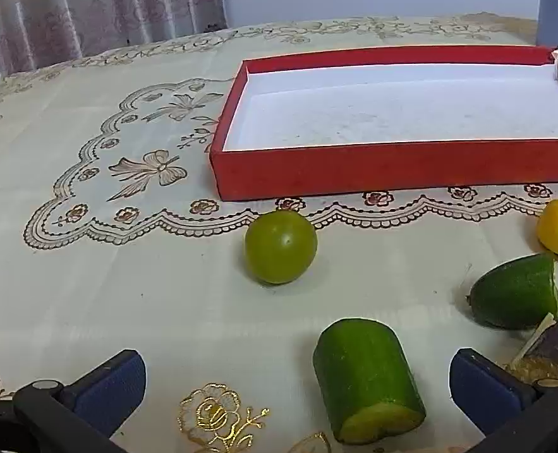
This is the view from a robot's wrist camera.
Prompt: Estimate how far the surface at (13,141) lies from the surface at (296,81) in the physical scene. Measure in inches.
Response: 11.8 in.

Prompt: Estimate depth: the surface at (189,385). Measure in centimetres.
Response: 18.4 cm.

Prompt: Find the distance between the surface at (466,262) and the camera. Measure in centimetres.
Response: 22.4 cm.

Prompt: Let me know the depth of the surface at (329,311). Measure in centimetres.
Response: 21.0 cm.

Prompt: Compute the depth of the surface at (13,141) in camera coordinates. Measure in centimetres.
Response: 44.0 cm.

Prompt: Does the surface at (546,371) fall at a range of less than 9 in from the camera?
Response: Yep.

